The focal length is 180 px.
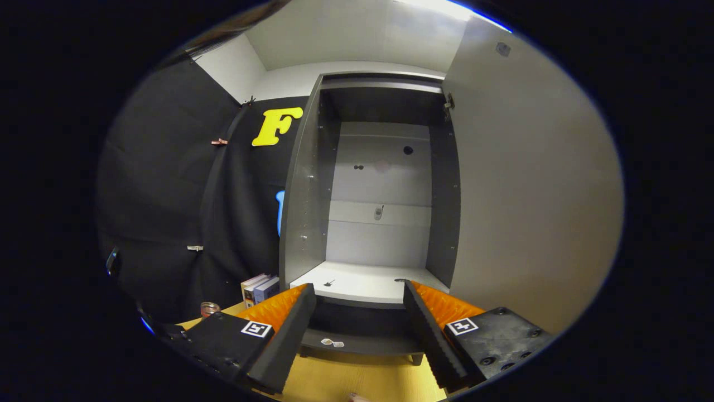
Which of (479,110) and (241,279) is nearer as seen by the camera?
(479,110)

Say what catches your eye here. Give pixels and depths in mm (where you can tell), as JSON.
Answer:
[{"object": "cabinet", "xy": [301, 212], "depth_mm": 386}, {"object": "small glass jar", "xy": [210, 308]}, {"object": "books", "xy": [259, 287], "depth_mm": 399}, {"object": "white shelf", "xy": [362, 282], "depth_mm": 399}, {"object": "door", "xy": [530, 195]}]

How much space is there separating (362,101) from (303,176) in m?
0.336

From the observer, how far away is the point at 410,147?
2.030 ft

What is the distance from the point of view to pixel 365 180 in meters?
0.616

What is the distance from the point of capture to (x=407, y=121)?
609 mm

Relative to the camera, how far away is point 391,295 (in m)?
0.332

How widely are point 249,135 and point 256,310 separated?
3.420 ft

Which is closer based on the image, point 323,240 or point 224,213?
point 323,240

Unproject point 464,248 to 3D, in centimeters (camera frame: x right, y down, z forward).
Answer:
(20.1, 9.2, 28.8)

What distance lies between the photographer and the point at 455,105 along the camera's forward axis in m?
0.318

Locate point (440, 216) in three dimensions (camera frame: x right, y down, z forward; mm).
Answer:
(241, 37, 480)

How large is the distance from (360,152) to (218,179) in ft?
2.488

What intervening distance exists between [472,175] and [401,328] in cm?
52.6

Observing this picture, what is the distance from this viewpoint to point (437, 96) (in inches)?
15.14

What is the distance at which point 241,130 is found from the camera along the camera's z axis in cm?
80.8

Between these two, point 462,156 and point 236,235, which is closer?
point 462,156

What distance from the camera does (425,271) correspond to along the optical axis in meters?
0.514
